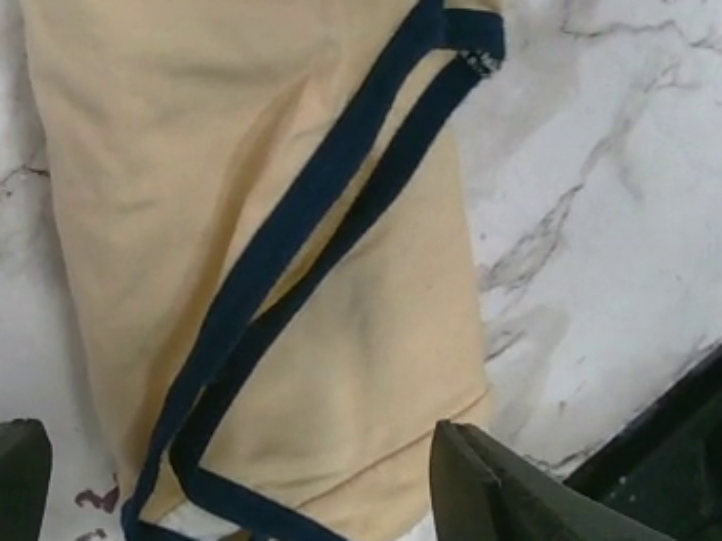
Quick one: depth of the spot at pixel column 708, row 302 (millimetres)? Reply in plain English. Along the camera's viewing axis, the spot at pixel column 708, row 302 is 267mm out.
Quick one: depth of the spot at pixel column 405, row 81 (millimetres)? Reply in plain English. Along the camera's viewing axis, the spot at pixel column 405, row 81 is 167mm out.
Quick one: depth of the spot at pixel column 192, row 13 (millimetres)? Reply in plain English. Along the camera's viewing axis, the spot at pixel column 192, row 13 is 139mm out.
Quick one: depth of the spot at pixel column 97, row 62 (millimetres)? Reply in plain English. Along the camera's viewing axis, the spot at pixel column 97, row 62 is 136mm out.
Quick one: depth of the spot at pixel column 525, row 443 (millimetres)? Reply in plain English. Along the camera's viewing axis, the spot at pixel column 525, row 443 is 239mm out.
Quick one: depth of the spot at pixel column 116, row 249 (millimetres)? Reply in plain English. Along the camera's viewing axis, the spot at pixel column 116, row 249 is 147mm out.
